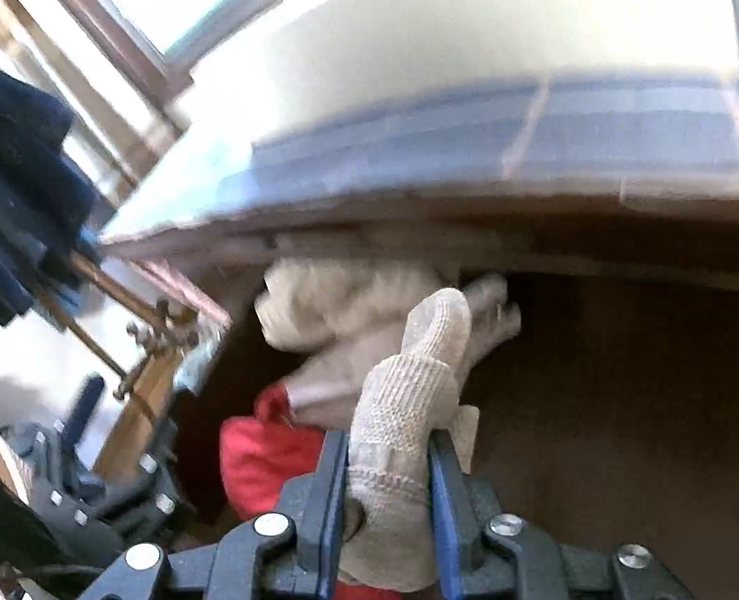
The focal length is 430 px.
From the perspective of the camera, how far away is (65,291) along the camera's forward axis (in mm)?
1150

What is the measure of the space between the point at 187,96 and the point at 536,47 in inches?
51.67

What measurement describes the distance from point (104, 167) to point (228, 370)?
1.346 metres

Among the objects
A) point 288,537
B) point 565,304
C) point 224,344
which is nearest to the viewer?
point 288,537

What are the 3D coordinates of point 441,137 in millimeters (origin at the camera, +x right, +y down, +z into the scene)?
(34, -79, 195)

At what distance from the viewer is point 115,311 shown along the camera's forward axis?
1.370 metres

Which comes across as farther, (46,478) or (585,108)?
(46,478)

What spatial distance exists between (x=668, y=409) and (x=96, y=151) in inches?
64.19

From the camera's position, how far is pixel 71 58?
979 mm

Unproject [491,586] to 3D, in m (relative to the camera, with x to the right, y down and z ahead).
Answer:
(0.022, 0.052, 0.063)

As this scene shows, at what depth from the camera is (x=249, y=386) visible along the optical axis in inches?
13.79

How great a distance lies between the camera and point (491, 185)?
15.3 cm

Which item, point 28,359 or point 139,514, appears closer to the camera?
point 139,514

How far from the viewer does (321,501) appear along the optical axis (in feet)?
0.275

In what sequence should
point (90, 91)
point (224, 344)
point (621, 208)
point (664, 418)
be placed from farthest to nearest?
point (90, 91) → point (224, 344) → point (664, 418) → point (621, 208)

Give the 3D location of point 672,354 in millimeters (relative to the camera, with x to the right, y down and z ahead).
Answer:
(184, 30, 211)

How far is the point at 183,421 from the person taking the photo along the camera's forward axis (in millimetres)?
306

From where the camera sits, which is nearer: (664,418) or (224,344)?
(664,418)

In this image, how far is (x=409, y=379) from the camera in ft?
0.387

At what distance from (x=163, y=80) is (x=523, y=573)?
1.585 meters

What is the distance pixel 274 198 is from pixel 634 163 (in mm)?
193

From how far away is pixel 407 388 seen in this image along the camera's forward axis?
116mm
